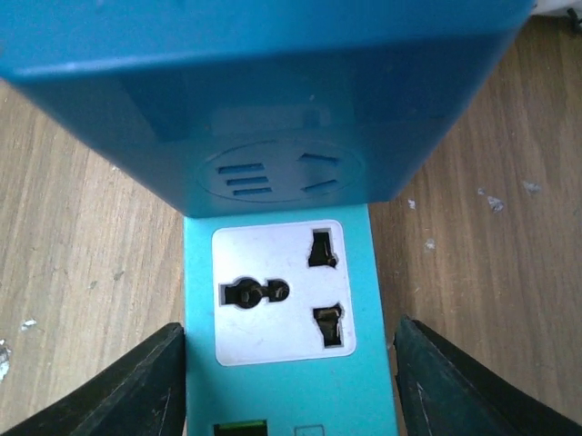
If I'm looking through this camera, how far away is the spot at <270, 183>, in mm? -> 71 millimeters
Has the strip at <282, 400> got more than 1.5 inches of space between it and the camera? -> yes
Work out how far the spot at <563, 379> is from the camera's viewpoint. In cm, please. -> 11.2 centimeters
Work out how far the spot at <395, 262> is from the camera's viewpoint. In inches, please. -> 4.7 inches
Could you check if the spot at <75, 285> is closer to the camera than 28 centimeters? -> yes
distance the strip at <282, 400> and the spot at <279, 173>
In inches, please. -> 2.1 inches
